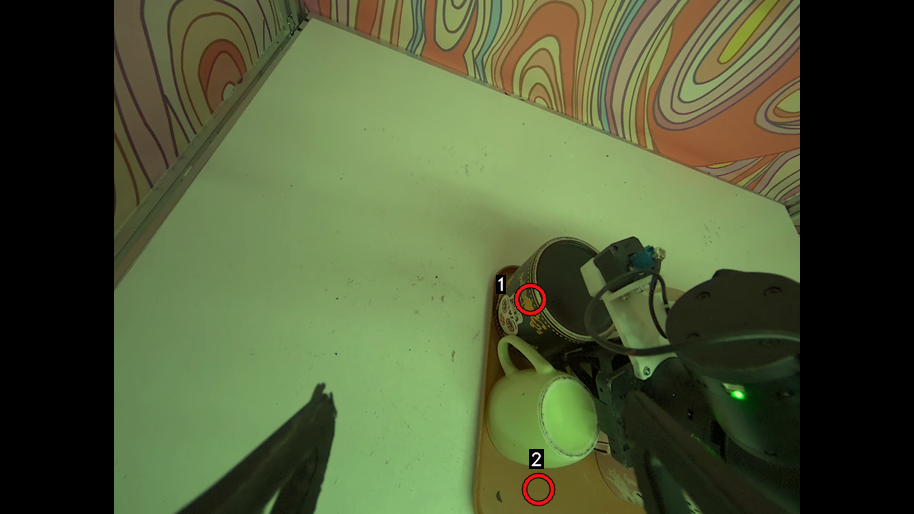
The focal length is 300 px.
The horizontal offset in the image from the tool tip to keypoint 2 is 6.3 cm right.
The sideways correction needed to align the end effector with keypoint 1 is 5.2 cm right.
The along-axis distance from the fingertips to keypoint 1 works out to 17.6 cm.
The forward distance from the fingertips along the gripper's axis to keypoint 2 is 10.5 cm.
